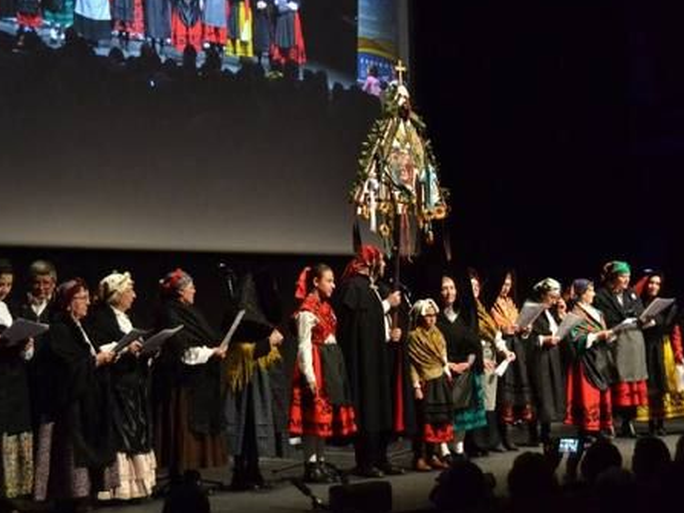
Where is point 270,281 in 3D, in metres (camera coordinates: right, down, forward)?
(-0.39, 0.13, 6.56)

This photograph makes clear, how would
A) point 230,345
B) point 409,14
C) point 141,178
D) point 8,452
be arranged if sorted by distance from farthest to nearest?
point 409,14, point 141,178, point 230,345, point 8,452

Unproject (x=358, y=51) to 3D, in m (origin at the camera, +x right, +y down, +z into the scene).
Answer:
(0.13, -1.63, 9.47)

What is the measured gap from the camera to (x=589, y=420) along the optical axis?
834 cm

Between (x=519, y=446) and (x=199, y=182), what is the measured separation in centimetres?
301

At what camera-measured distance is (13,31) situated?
7389mm

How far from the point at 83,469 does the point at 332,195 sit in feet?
13.1

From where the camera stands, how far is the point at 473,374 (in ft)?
25.2

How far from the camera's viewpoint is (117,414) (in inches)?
232

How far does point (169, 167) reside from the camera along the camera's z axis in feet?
26.9

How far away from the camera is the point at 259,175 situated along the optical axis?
28.7ft

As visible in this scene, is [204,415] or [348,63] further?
[348,63]

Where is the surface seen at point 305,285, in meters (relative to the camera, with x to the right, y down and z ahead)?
(-0.21, 0.17, 6.94)

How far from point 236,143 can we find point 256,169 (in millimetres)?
262

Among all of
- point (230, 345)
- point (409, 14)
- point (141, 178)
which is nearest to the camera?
point (230, 345)

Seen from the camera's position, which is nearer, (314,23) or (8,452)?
(8,452)

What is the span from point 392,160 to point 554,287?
5.67ft

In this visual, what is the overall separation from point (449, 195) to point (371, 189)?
38.0 inches

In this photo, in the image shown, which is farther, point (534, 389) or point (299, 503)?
point (534, 389)

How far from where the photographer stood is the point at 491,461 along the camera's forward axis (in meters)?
7.72

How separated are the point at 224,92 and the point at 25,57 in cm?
153

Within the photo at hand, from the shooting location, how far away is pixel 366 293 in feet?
23.0

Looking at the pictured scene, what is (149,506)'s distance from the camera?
19.9 feet
